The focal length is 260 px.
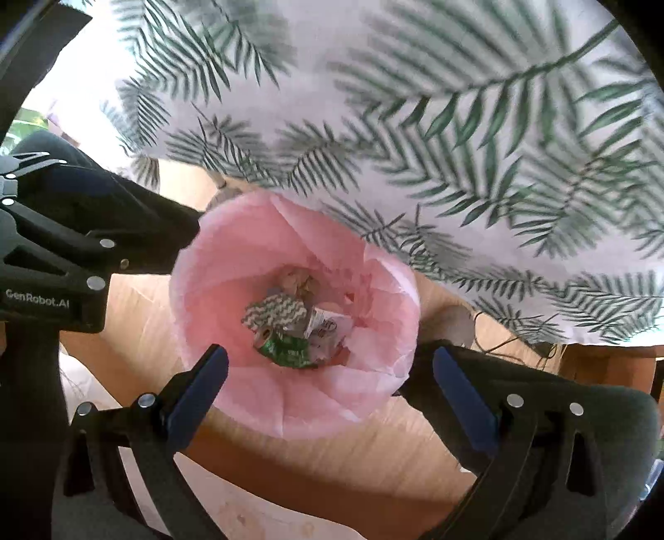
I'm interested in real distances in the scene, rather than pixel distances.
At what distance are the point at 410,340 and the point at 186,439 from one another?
0.256m

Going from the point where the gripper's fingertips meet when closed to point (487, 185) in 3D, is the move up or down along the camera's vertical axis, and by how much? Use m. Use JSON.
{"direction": "up", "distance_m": 0.087}

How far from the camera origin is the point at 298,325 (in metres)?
0.503

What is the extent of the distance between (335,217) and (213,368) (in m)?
0.199

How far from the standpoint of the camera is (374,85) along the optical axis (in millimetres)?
96

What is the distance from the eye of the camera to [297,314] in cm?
50.3

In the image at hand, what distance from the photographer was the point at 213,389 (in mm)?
91

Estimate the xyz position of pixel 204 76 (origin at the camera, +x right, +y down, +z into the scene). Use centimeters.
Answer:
(-8.9, -14.3, 12.6)

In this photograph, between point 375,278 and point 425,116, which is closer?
point 425,116

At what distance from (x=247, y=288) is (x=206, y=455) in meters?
0.373

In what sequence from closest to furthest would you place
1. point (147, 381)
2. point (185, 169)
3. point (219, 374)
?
point (219, 374) < point (147, 381) < point (185, 169)

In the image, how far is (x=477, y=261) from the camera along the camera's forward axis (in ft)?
0.650

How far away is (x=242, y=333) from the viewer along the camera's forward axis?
438 millimetres

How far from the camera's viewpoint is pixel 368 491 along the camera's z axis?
1.567 ft

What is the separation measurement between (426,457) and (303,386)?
428 mm

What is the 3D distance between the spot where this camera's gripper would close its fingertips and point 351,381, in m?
0.221

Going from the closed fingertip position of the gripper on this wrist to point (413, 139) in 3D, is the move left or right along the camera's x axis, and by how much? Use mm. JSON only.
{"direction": "right", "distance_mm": 45}

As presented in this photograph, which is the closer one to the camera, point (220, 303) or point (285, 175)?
point (285, 175)

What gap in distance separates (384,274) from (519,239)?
0.194 meters

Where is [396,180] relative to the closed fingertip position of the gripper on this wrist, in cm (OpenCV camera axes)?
(4.5, -10.2, 3.3)

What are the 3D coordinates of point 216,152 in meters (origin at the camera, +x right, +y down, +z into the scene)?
(-0.119, -0.130, 0.229)

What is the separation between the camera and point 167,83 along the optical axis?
0.134m

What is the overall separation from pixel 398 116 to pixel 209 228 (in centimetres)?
27.5

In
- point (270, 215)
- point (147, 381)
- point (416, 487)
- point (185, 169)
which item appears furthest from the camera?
point (185, 169)

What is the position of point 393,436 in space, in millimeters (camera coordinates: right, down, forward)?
(156, 385, 512)

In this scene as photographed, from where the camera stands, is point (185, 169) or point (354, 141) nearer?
point (354, 141)

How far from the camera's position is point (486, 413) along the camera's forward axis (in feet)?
0.198
